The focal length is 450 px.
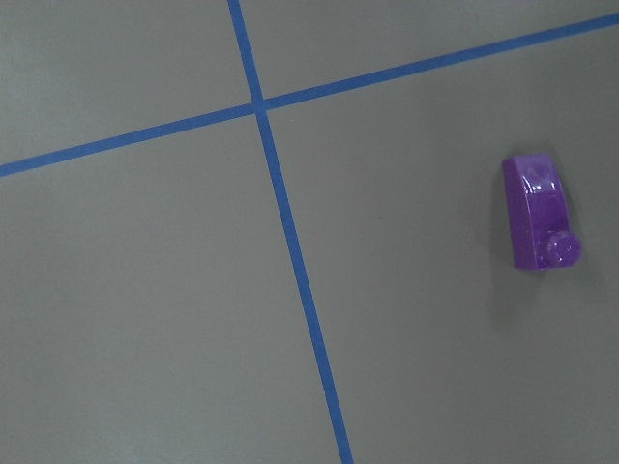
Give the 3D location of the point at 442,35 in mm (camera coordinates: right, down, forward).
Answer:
(116, -175, 395)

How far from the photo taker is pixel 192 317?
39.0 cm

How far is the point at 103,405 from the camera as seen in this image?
0.388 m

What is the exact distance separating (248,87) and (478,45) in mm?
205

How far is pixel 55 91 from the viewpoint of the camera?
1.302ft

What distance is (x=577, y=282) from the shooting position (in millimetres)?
388

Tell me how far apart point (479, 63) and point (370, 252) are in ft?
0.629

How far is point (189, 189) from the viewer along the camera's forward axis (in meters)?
0.393

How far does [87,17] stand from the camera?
39.8 cm

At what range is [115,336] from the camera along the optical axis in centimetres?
39.0

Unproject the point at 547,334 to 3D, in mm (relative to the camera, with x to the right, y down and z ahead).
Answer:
(205, 86, 387)

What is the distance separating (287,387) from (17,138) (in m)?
0.322

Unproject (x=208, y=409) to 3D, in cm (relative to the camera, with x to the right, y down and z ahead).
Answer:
(-8.7, 15.1, 38.7)

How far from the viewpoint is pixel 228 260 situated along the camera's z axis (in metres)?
0.391

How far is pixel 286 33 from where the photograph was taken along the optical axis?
39.7 cm

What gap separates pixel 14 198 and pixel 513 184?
430 millimetres

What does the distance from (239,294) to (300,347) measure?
0.070 metres

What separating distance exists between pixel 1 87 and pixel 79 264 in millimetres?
173
